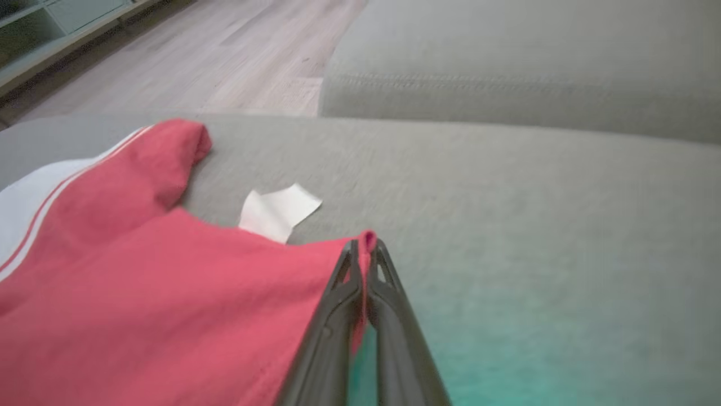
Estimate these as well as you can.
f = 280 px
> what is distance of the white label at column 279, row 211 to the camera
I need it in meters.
0.151 meters
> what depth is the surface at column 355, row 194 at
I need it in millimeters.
153 millimeters
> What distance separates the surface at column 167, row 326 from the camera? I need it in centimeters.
10.5 centimeters
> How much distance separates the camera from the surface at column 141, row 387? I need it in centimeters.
9.6 centimeters
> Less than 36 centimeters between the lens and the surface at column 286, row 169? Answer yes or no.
yes
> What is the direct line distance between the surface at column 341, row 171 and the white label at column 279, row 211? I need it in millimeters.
45 millimeters
